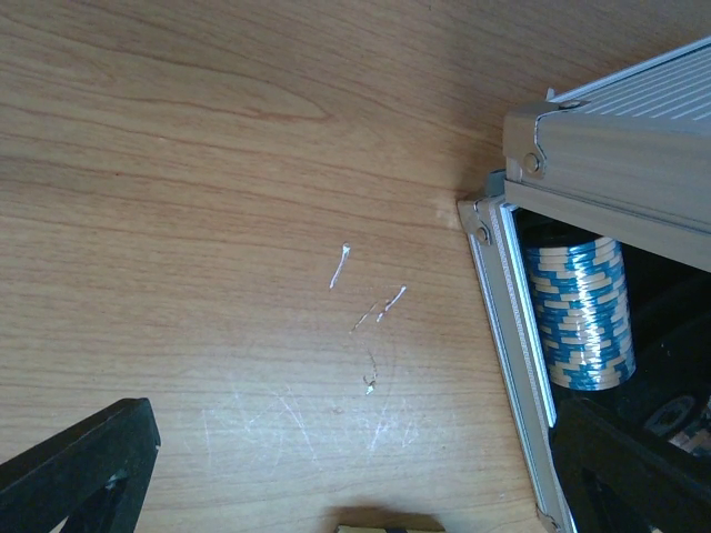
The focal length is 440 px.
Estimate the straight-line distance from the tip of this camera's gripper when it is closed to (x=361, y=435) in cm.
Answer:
11.3

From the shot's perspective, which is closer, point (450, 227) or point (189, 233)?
point (189, 233)

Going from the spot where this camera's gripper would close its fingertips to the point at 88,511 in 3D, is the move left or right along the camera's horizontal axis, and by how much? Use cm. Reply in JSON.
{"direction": "left", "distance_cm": 4.9}

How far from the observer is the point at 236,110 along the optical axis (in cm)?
15.3

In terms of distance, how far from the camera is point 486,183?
0.589ft

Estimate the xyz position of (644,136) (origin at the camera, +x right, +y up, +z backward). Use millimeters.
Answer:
(71, 32, -104)

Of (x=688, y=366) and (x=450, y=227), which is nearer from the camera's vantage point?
(x=450, y=227)

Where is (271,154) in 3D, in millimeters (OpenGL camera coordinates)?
(-29, 42, -161)

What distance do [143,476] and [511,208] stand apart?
142mm

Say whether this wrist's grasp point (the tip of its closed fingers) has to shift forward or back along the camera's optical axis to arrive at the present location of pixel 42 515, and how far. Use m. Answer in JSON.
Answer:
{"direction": "back", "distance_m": 0.033}

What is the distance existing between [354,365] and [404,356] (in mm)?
24

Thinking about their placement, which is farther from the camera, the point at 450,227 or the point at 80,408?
the point at 450,227

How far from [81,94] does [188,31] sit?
4.0 centimetres

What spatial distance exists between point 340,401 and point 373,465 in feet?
0.13

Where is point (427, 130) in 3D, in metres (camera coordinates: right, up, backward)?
(0.031, 0.057, -0.178)

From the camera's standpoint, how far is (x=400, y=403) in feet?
0.67

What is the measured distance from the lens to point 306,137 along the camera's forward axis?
16.3 centimetres

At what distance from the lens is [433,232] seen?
0.622 ft

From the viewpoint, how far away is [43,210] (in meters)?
0.14

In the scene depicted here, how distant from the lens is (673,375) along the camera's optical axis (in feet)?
0.83

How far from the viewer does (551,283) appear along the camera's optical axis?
0.17 m

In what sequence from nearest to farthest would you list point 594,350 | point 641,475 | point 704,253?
point 641,475, point 704,253, point 594,350

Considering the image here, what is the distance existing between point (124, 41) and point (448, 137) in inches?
4.84

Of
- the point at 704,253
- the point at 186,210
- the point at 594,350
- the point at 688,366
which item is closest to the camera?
the point at 704,253

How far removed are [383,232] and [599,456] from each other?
0.12 meters

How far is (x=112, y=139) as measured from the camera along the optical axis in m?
0.14

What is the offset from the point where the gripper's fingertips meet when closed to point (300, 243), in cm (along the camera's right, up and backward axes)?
(-2.1, 4.4, -7.6)
